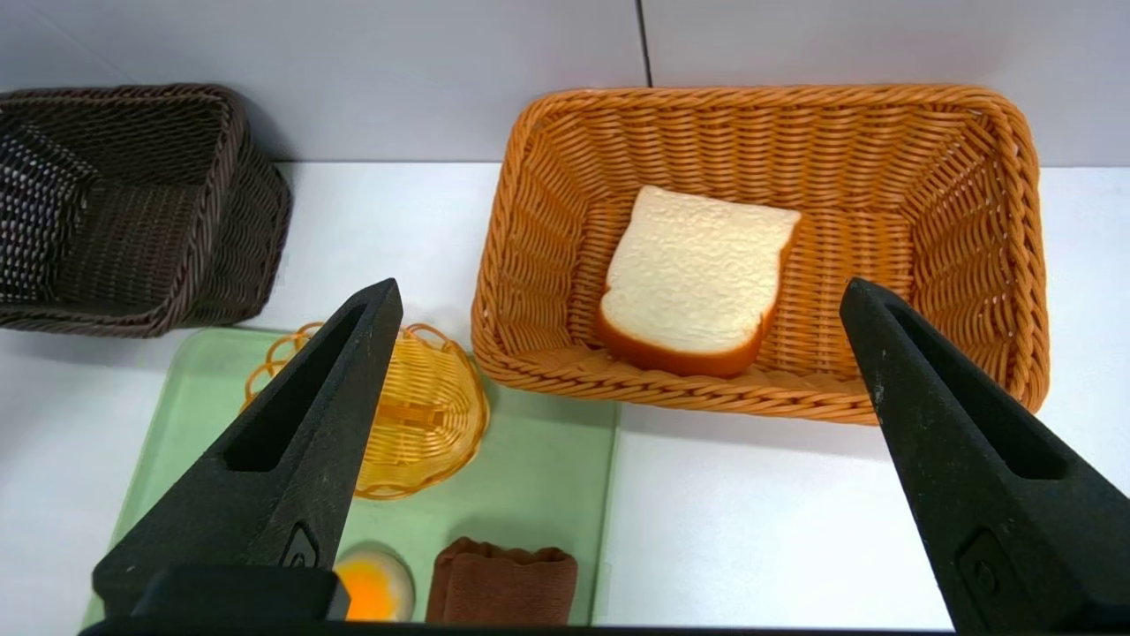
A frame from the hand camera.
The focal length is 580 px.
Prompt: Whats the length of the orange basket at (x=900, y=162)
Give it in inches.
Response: 11.7

